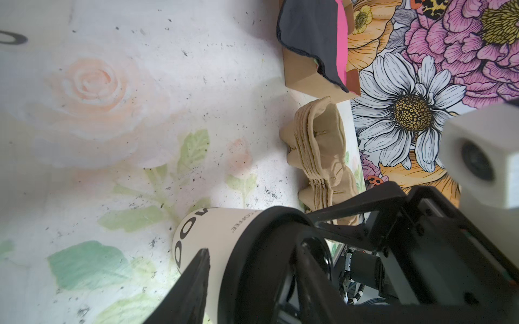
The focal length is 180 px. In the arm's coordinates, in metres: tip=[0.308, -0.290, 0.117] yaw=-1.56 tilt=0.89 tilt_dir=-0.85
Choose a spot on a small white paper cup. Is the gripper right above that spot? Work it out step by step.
Small white paper cup: at (213, 232)
Going straight down, the gripper lands at: (254, 259)
Error right in the image ≈ 0.000 m
Error up in the image ≈ 0.003 m
Image right, in the arm's axes = (cos(yaw), sin(yaw)) = (cos(-1.56), sin(-1.56)) = (0.011, -1.000)
Image up, in the arm's axes = (-sin(yaw), cos(yaw)) = (1.000, 0.011)
Move = error right × image right + error up × image up = 0.000 × (0.011, -1.000) + 0.003 × (1.000, 0.011) = (0.003, 0.000) m
Target = tip + move = (0.308, -0.290) + (0.003, 0.000) = (0.311, -0.290) m
Length of the move = √(0.003² + 0.000²) = 0.003 m
Lined up (within 0.02 m)? 0.003 < 0.02, so yes
